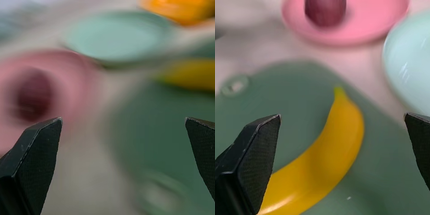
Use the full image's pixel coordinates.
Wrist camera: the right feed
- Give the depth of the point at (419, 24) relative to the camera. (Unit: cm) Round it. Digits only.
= 24
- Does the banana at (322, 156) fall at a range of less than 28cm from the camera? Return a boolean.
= true
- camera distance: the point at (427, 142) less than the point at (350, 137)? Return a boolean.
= true
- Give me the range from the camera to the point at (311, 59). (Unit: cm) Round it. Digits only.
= 25
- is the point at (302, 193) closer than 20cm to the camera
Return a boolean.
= true
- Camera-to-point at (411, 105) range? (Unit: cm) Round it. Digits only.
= 19
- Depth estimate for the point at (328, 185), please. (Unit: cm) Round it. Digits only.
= 15
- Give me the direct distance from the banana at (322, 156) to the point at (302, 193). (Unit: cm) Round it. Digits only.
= 3
